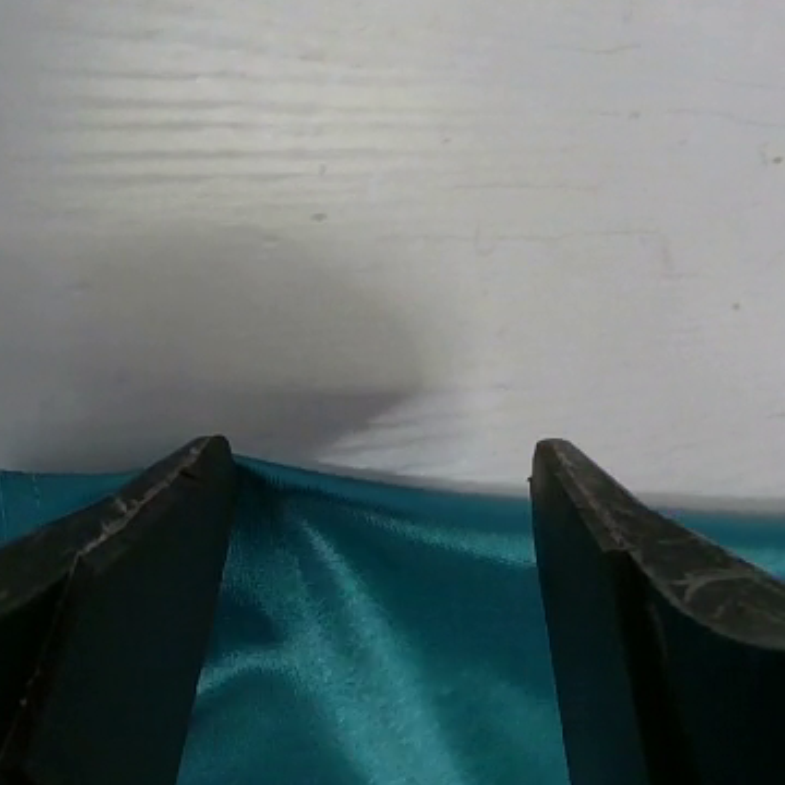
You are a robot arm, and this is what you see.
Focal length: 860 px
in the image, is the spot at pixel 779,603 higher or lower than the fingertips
Lower
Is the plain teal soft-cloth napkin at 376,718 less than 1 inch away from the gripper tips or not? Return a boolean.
False
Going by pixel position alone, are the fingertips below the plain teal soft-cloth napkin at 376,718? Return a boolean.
False
